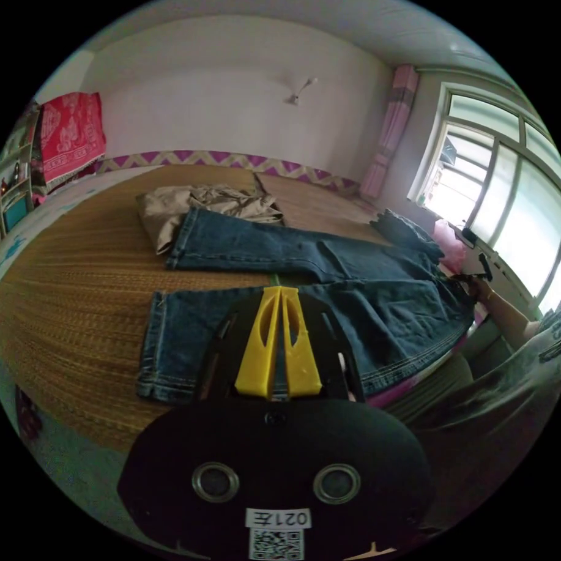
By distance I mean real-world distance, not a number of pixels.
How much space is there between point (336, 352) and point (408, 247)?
91.6cm

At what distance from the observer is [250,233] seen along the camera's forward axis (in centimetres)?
46.1

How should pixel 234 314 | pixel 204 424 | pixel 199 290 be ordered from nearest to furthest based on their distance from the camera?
pixel 204 424 → pixel 234 314 → pixel 199 290

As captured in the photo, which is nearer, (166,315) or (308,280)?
(166,315)

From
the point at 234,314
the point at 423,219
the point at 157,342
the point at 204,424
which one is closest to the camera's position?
the point at 204,424

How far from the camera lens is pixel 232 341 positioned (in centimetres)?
7.9

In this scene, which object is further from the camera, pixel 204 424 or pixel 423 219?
pixel 423 219

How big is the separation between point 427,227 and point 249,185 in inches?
63.09

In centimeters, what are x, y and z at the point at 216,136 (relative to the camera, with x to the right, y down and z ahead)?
(-64.7, -145.7, 131.2)

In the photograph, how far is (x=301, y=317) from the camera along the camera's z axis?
9.3 cm

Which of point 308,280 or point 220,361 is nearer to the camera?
point 220,361

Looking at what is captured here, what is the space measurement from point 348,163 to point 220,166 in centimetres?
148.2

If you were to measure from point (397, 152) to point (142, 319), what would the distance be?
8.055 feet

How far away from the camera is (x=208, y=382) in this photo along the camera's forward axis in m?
0.061

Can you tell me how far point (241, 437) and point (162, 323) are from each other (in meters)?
0.226

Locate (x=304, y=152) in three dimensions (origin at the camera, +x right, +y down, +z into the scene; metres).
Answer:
(0.262, -1.427, 1.605)

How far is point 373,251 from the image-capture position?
0.613m

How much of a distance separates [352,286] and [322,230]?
14.02 inches

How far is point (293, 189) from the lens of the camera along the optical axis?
120.9 centimetres

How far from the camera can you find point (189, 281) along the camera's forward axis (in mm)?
291

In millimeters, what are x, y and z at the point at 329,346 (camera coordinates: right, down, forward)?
(23, 31, 76)

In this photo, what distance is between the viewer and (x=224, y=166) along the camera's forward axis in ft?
5.035

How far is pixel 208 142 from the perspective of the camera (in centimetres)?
133.1
